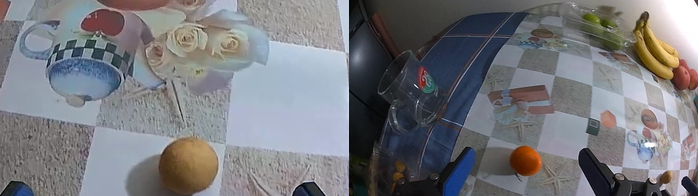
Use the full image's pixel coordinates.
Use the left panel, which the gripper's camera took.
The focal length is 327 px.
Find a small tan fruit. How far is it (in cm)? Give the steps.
Pixel: (189, 166)
Endpoints: (158, 166), (219, 166)
Apparent size = 219 − 158 = 61 px
Actual size ≈ 2.6 cm
Depth = focal length × actual size ÷ apparent size = 327 × 2.6 ÷ 61 = 13.9 cm
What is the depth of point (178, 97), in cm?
16.8
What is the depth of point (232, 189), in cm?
14.6
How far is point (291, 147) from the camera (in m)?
0.151
